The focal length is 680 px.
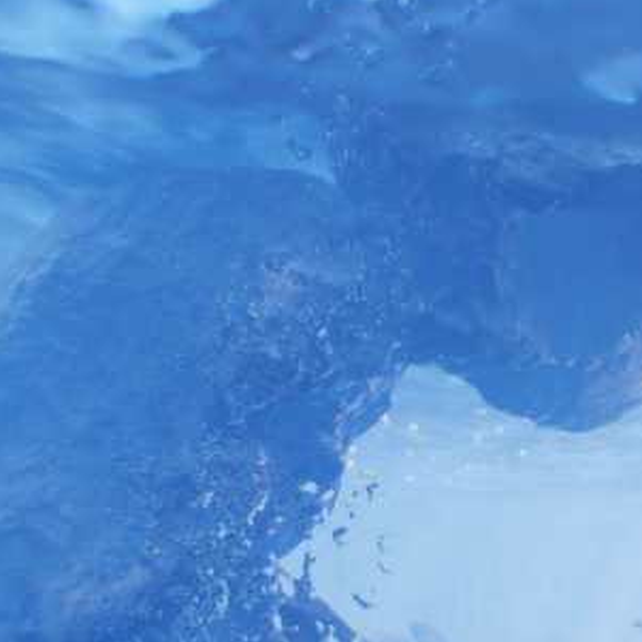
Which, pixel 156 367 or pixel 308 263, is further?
pixel 156 367

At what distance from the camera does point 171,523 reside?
12439 millimetres

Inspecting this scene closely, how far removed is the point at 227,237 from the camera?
1414 cm

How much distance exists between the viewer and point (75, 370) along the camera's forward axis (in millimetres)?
14751

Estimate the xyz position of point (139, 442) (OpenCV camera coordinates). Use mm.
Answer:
(-3633, 2538, 13843)

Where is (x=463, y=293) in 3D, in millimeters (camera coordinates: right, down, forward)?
(2629, -416, 12599)

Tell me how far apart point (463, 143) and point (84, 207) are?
8599mm

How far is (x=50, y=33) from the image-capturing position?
11.7 metres

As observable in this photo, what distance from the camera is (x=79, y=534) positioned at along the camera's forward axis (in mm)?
13238

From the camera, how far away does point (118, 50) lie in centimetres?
1178

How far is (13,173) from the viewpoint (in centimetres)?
1602

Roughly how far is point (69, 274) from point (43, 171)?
2386 mm

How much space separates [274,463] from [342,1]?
8.06 metres

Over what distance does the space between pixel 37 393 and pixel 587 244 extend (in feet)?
37.2

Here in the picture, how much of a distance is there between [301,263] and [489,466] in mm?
29638

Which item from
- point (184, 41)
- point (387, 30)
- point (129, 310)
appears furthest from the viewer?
point (129, 310)

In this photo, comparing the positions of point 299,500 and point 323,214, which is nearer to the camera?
point 323,214

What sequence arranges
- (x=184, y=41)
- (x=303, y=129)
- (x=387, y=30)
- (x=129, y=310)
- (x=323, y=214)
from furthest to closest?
1. (x=129, y=310)
2. (x=323, y=214)
3. (x=303, y=129)
4. (x=184, y=41)
5. (x=387, y=30)

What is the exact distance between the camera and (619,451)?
3080 centimetres

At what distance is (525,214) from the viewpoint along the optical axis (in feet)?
43.3

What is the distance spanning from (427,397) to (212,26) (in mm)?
18896

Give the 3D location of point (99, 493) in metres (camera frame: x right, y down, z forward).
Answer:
(-4.44, 3.54, 13.64)
